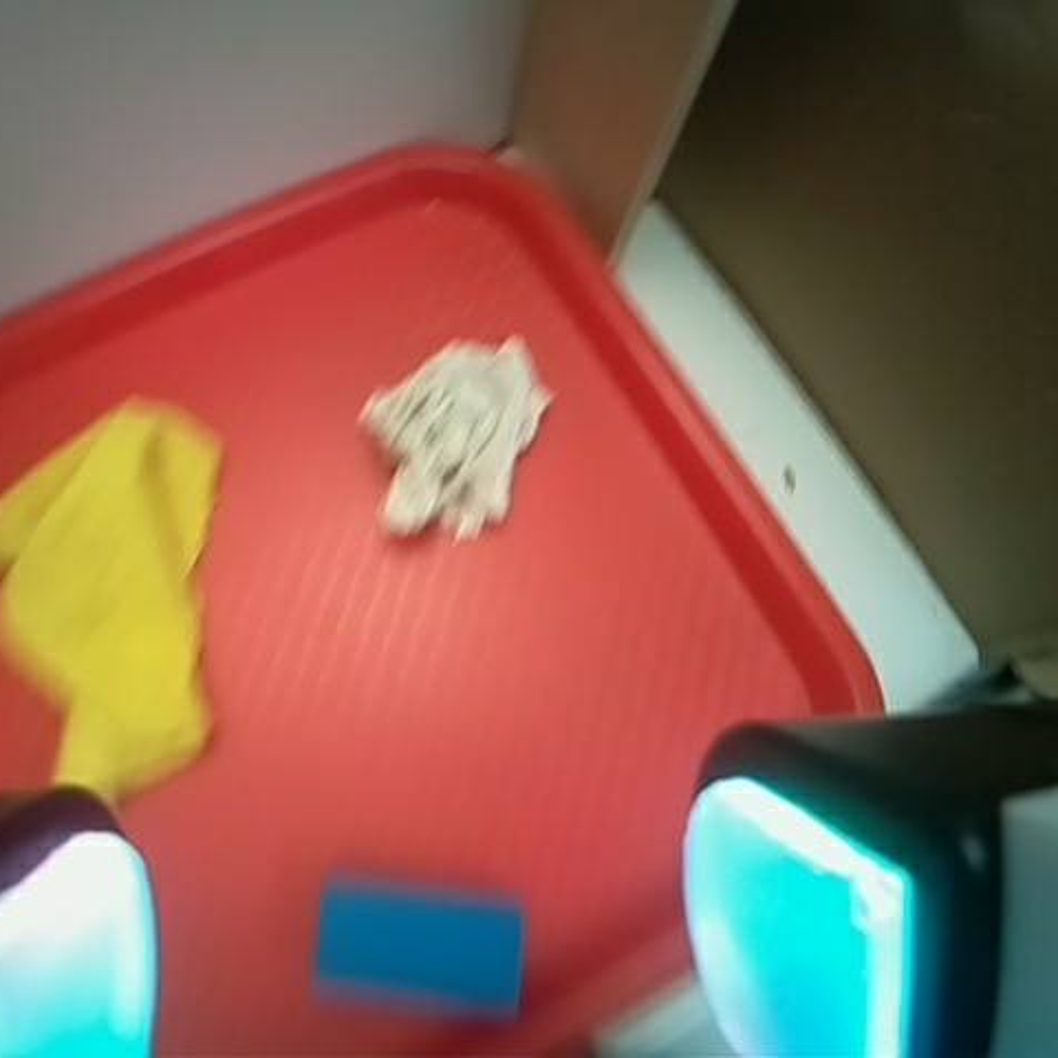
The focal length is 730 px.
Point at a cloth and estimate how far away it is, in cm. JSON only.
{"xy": [95, 538], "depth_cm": 23.4}
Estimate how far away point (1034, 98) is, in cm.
16.1
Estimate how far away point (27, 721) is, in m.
0.238
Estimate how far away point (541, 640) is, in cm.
25.0
